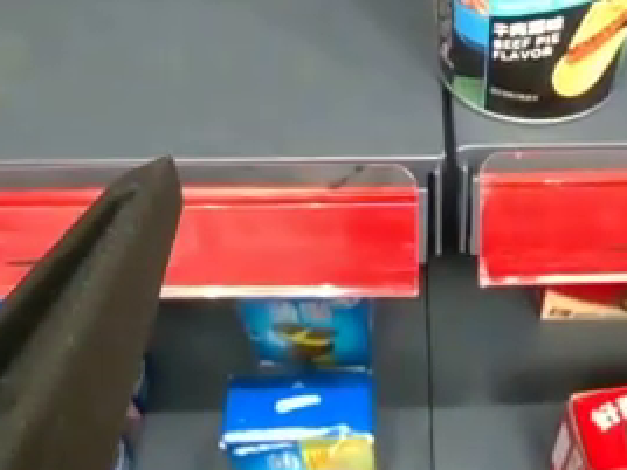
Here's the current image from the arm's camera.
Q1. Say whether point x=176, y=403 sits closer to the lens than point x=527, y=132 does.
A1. no

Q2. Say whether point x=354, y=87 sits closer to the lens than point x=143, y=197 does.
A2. no

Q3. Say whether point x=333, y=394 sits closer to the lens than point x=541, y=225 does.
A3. no

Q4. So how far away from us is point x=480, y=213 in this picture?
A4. Depth: 24.9 cm.

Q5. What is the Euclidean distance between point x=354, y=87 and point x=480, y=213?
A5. It's about 6.6 cm.

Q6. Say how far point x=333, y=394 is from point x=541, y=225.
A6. About 28.6 cm.

